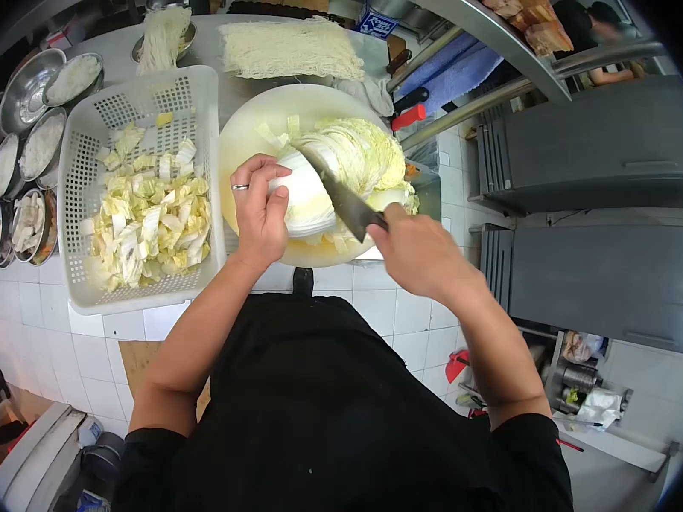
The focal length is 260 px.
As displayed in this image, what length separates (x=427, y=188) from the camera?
38.51 inches

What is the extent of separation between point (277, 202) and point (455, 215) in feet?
5.320

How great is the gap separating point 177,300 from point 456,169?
5.977 ft

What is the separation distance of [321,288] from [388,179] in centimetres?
95.4

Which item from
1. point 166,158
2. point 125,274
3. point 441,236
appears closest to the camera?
point 441,236

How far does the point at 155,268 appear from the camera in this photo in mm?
392

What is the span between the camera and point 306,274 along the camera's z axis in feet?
4.294

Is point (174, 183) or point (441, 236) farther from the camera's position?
point (174, 183)

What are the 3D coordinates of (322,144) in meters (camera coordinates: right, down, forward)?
(-0.026, -0.163, 0.360)

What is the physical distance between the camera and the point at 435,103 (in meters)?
0.509

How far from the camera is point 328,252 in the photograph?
0.461 meters

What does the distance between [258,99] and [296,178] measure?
0.231 metres

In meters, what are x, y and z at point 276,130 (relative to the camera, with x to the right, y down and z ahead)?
(-0.112, -0.224, 0.418)

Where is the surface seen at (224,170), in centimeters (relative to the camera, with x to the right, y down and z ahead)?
(-19.4, -14.6, 39.3)

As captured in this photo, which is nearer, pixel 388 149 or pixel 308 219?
pixel 308 219

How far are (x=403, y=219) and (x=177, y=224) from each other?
0.372 metres

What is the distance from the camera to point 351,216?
1.251 feet

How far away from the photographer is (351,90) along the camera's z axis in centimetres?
53.2

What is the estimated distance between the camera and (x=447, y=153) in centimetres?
163.8

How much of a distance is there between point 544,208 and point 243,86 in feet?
7.439

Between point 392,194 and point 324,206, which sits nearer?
point 324,206

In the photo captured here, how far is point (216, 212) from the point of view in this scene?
0.379 metres

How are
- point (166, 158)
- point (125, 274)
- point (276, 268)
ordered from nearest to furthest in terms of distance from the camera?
point (125, 274) < point (166, 158) < point (276, 268)
